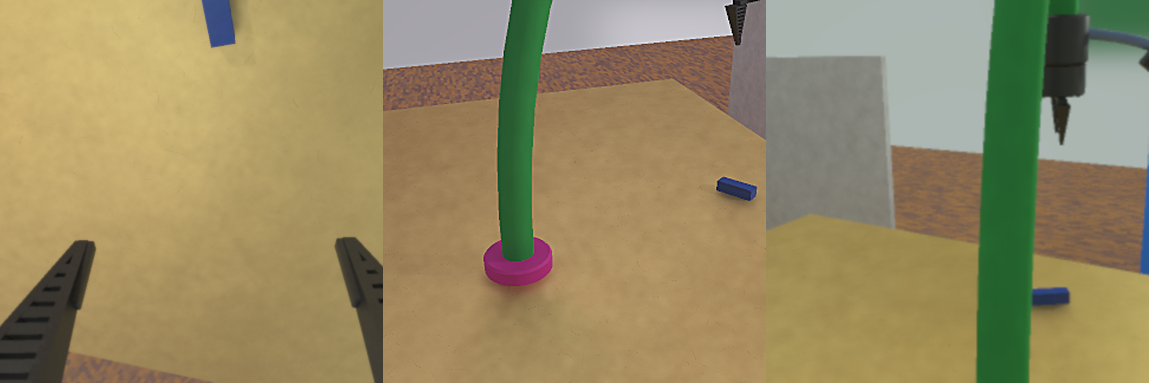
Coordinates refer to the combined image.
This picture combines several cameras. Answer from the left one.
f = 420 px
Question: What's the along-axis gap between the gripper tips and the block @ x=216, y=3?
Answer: about 22.8 centimeters

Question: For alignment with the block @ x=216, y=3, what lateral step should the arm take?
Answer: right: 0.4 centimeters

